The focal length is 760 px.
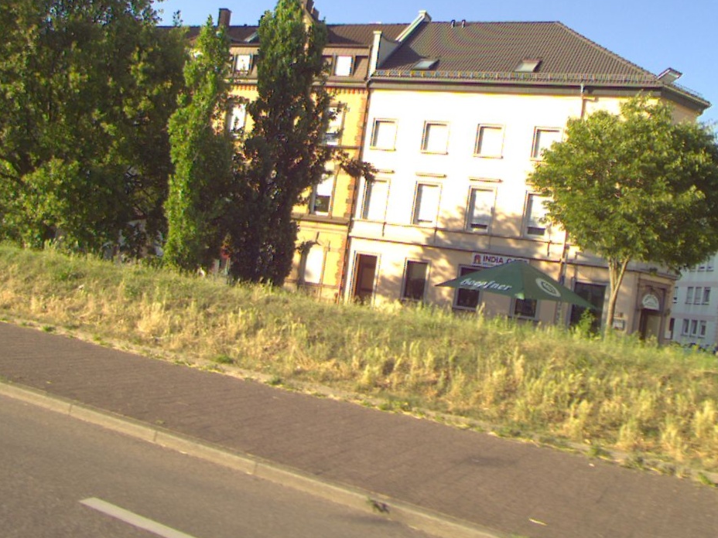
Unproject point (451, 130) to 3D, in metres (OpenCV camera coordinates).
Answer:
(4.37, -6.30, 35.97)

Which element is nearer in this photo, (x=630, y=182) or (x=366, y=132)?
(x=630, y=182)

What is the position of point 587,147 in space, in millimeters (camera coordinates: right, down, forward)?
(6330, -3231, 21135)

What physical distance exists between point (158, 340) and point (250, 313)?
138 centimetres

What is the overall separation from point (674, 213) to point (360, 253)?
64.1 ft

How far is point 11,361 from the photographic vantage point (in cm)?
822

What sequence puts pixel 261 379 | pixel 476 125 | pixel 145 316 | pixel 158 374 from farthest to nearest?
pixel 476 125 > pixel 145 316 > pixel 261 379 > pixel 158 374

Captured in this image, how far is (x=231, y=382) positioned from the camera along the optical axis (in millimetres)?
8844

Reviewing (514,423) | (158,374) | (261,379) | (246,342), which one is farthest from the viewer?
(246,342)

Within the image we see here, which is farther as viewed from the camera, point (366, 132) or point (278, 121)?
point (366, 132)

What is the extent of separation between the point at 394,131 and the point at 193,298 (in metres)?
26.5

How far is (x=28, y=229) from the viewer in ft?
75.1

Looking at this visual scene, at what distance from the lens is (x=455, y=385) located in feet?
29.3

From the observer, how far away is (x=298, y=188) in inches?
994

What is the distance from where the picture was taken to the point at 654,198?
1908cm

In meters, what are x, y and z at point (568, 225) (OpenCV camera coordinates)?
(6.27, -1.27, 22.95)

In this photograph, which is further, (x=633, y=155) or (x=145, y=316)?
(x=633, y=155)

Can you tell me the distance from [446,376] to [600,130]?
13.5m

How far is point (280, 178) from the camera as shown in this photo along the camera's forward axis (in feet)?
80.9

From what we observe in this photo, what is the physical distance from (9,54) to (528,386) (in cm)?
1914

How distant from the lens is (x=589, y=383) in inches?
343

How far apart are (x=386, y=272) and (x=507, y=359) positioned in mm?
27294

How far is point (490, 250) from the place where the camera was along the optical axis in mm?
34663
